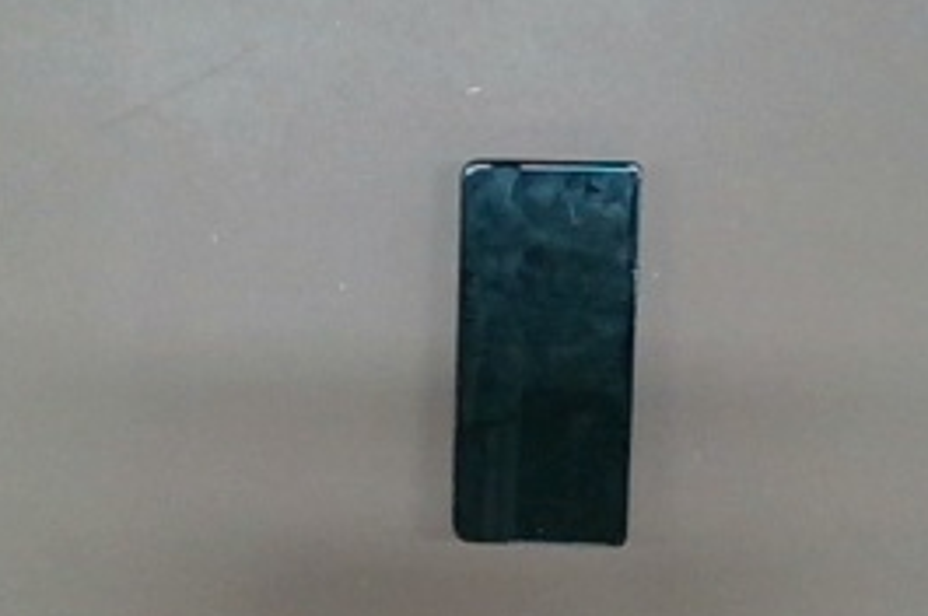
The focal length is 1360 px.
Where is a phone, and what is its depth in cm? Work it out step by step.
Pixel: (544, 243)
Edges: (542, 539), (550, 161)
Span in the image = √((550 - 542)² + (539 - 161)²) = 378 px
True span ≈ 15.4 cm
Depth = focal length × true span / span in the image = 1360 × 15.4 / 378 = 55.4 cm
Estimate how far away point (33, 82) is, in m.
0.541
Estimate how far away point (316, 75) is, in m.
0.542
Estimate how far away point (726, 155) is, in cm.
54.7
